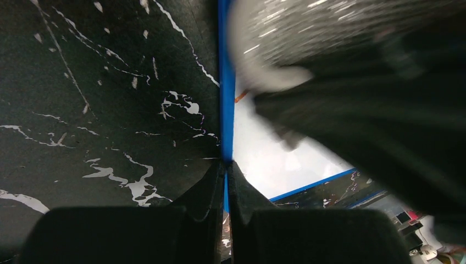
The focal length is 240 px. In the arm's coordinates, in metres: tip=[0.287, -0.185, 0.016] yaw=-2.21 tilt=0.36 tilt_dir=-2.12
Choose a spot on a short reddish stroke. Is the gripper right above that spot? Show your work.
Short reddish stroke: at (240, 97)
Going straight down, the gripper lands at: (224, 161)
Offset right in the picture: about 0.008 m
Offset up in the picture: about 0.052 m
Picture right, in the arm's axes = (cos(yaw), sin(yaw)) = (cos(-2.21), sin(-2.21)) = (-0.597, -0.803)
Picture up, in the arm's axes = (-sin(yaw), cos(yaw)) = (0.803, -0.597)
Move = offset right * picture right + offset up * picture up = 0.008 * (-0.597, -0.803) + 0.052 * (0.803, -0.597) = (0.037, -0.037) m
New position = tip + move = (0.287, -0.185) + (0.037, -0.037) = (0.324, -0.222) m
Distance to move = sqrt(0.037^2 + (-0.037)^2) = 0.052 m
Lined up (within 0.02 m)? 0.052 >= 0.02, so no
